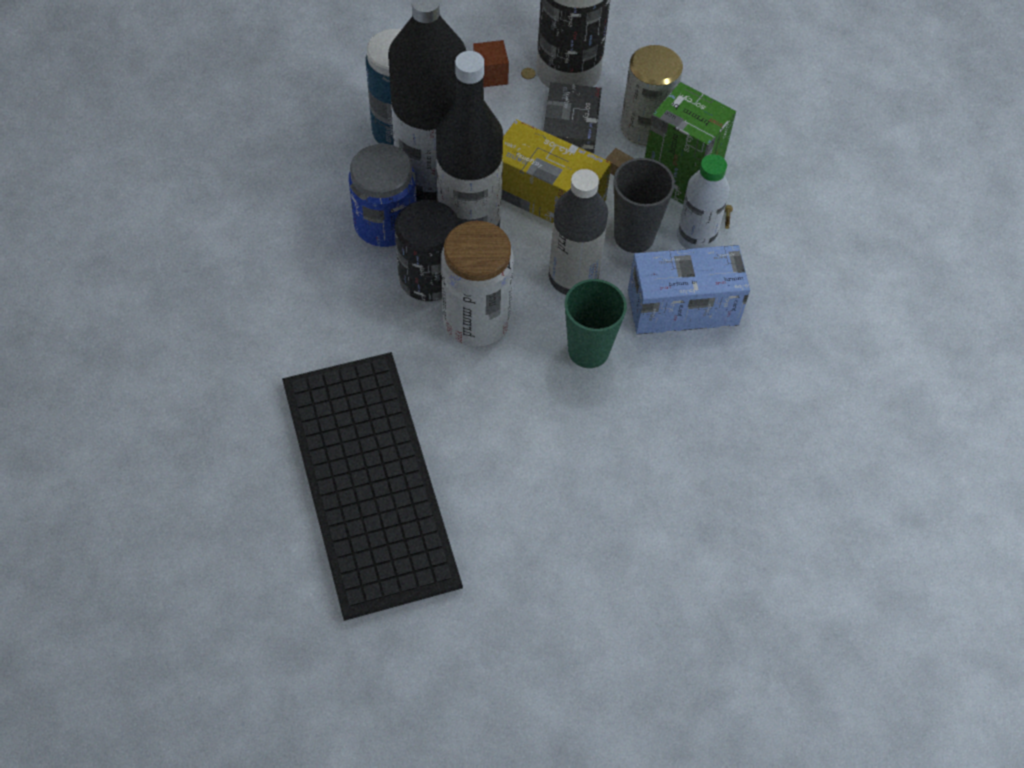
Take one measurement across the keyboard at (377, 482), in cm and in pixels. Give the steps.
True size ≈ 12.9 cm
Edges: (313, 499), (427, 469)
Size in pixels = √((427 − 313)² + (499 − 469)²) = 118 px
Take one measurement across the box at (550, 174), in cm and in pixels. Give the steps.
True size ≈ 9.6 cm
Edges: (533, 213), (566, 142)
Size in pixels = √((566 − 533)² + (213 − 142)²) = 78 px
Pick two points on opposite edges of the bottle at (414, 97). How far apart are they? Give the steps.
True size ≈ 6.9 cm
Edges: (391, 93), (451, 104)
Size in pixels = √((451 − 391)² + (104 − 93)²) = 61 px
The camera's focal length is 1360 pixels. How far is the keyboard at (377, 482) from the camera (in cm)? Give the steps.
Depth = focal length × true size / size in pixels = 1360 × 12.9 / 118 = 148.7 cm
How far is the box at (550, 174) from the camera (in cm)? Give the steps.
Depth = focal length × true size / size in pixels = 1360 × 9.6 / 78 = 167.4 cm
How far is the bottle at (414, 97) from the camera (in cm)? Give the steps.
Depth = focal length × true size / size in pixels = 1360 × 6.9 / 61 = 153.8 cm
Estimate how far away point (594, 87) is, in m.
1.782
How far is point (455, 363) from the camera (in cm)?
159.7
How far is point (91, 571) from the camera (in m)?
1.455
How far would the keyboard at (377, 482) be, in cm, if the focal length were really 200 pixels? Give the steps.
Depth = focal length × true size / size in pixels = 200 × 12.9 / 118 = 21.9 cm
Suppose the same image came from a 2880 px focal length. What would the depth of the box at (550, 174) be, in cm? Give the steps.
Depth = focal length × true size / size in pixels = 2880 × 9.6 / 78 = 354.5 cm
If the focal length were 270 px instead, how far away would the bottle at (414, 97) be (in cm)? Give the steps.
Depth = focal length × true size / size in pixels = 270 × 6.9 / 61 = 30.5 cm
